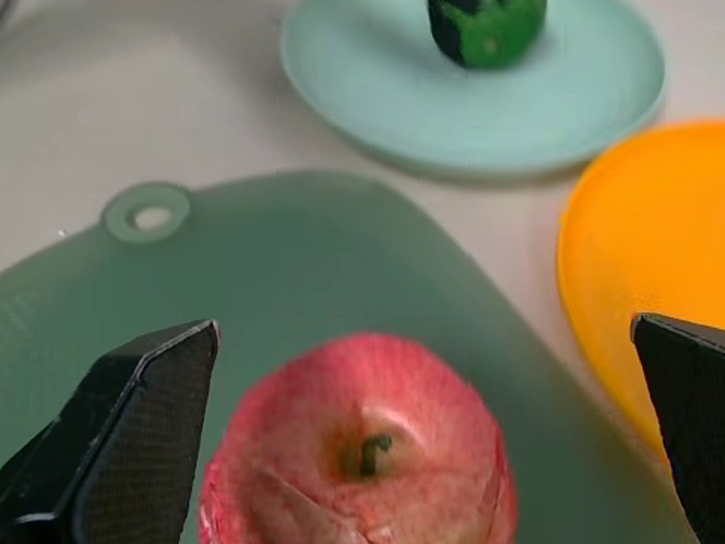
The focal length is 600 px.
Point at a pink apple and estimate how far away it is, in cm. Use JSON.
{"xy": [357, 511], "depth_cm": 11.9}
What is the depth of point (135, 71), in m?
0.31
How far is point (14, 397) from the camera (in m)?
0.20
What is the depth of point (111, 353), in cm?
7.8
